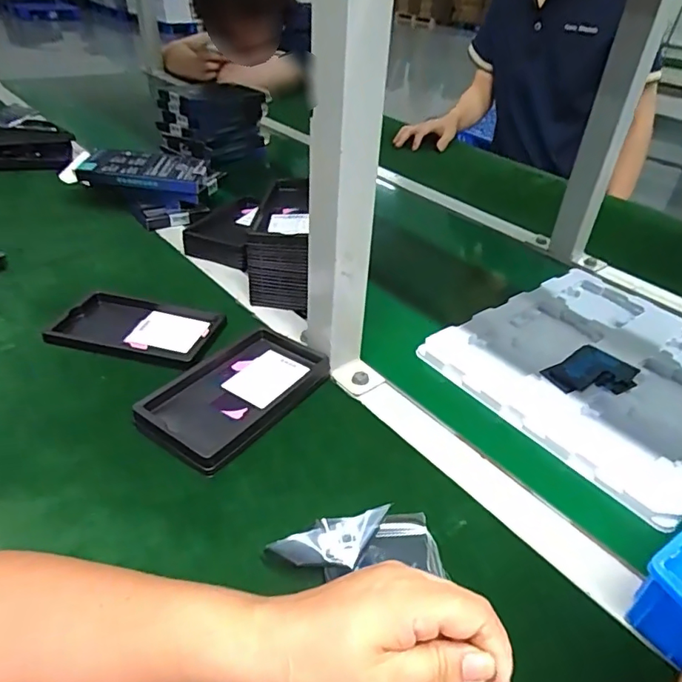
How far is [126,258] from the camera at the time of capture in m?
0.695

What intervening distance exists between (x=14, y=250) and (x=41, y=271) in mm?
86

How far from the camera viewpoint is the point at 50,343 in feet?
1.734

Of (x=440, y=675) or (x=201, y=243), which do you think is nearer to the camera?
(x=440, y=675)

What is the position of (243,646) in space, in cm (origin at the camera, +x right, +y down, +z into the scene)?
(-4.4, 14.0, 23.2)

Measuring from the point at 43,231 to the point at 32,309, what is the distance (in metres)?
0.218

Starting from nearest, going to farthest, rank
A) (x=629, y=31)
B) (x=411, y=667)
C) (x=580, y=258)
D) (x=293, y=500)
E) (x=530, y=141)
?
1. (x=411, y=667)
2. (x=293, y=500)
3. (x=629, y=31)
4. (x=580, y=258)
5. (x=530, y=141)

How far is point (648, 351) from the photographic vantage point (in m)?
0.577

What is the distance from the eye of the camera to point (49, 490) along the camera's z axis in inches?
15.35

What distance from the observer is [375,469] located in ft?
1.381

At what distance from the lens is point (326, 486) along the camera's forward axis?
40.4 centimetres

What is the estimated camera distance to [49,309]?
0.576m

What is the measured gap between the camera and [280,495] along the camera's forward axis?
39.5 centimetres

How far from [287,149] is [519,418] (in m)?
0.846

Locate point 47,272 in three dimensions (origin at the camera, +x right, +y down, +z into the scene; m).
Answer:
(-0.360, -0.082, 0.651)

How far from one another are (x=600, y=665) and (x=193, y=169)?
752 mm

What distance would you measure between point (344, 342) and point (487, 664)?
0.323 m

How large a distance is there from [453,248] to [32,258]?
0.714 meters

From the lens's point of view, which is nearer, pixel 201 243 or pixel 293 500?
pixel 293 500

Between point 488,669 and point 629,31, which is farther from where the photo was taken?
point 629,31

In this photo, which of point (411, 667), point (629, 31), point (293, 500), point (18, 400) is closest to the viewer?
point (411, 667)

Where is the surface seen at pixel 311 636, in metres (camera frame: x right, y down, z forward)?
(-0.013, 0.132, 0.226)

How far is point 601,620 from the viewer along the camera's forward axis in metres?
0.328
